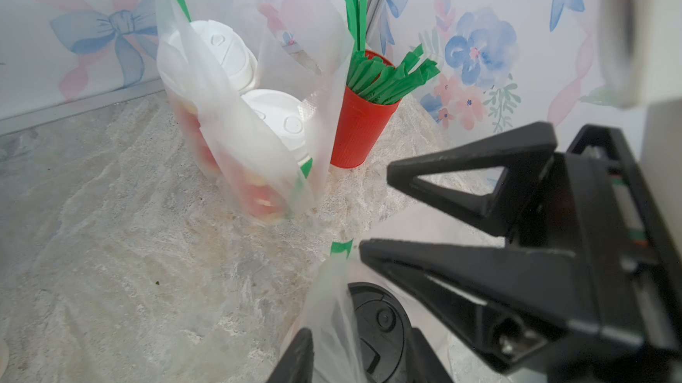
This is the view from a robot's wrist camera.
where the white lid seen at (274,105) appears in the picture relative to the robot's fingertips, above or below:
above
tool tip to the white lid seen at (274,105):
21.4 centimeters
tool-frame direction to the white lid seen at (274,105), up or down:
up
